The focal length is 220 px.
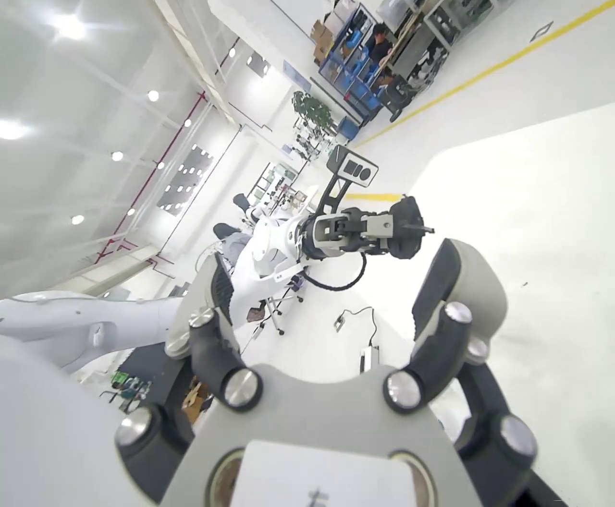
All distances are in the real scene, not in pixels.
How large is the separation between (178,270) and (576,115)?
7.628m

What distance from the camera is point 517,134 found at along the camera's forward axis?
0.525m

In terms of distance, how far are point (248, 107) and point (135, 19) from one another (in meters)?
2.629

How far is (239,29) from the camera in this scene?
3936mm

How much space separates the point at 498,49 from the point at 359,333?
10.105 ft

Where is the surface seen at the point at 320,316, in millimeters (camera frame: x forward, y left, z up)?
(2167, 59, -802)

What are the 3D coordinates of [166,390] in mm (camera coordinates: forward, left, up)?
(67, 50, -48)

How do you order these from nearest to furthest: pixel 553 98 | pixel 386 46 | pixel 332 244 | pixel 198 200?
pixel 332 244 → pixel 553 98 → pixel 386 46 → pixel 198 200

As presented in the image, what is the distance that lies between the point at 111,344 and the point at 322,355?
5.386ft

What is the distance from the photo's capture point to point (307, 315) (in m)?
2.407

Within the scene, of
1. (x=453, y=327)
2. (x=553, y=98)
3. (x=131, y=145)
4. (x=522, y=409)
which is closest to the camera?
(x=453, y=327)

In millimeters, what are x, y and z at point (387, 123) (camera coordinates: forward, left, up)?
(3868, -1114, 2068)

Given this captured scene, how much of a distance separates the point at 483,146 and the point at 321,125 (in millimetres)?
5109

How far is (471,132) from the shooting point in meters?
1.869

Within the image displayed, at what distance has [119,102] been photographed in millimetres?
4356

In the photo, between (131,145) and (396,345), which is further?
(131,145)

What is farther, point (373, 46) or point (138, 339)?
point (373, 46)

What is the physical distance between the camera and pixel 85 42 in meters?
3.345

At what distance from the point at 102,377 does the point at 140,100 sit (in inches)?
219.31

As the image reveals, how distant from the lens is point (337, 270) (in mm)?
2419

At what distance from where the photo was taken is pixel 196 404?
3.491m

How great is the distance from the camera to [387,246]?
22.5 cm

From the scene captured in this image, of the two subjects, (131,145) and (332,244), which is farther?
(131,145)
